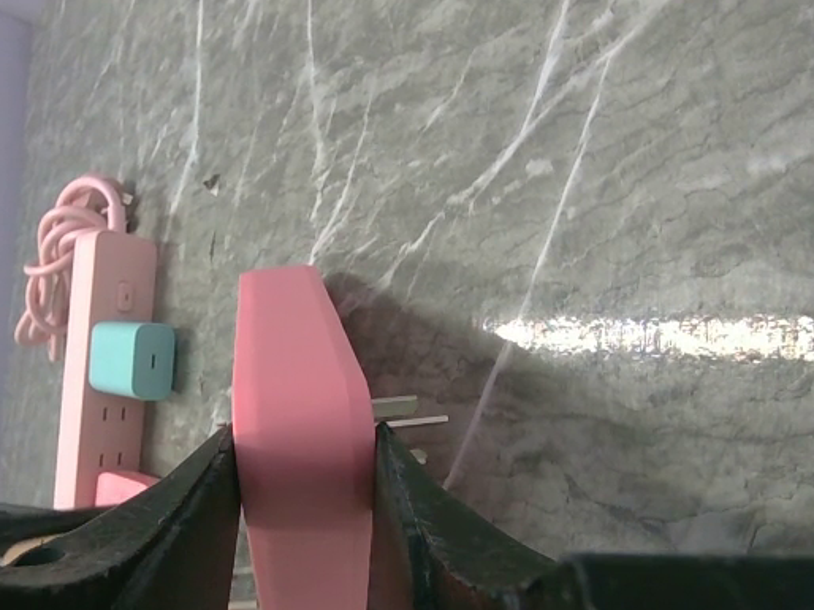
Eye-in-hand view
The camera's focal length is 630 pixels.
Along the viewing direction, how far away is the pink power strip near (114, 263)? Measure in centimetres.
Roughly 36.9 centimetres from the viewpoint.

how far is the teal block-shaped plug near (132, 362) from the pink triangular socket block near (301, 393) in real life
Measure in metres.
It's about 0.217 metres.

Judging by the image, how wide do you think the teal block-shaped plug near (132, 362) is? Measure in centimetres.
Approximately 4.9 centimetres.

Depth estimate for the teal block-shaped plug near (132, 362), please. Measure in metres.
Its depth is about 0.335 metres.

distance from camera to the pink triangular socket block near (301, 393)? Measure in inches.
Around 5.6 inches.

